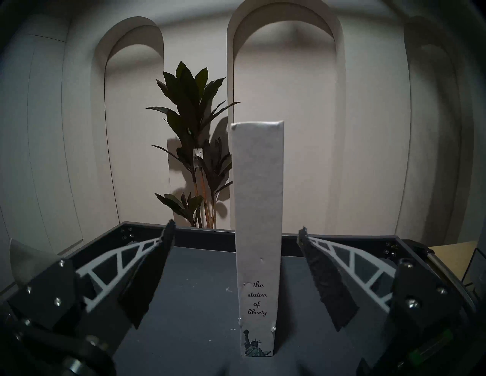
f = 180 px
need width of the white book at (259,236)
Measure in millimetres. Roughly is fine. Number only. 39
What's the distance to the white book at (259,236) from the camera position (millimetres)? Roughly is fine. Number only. 155
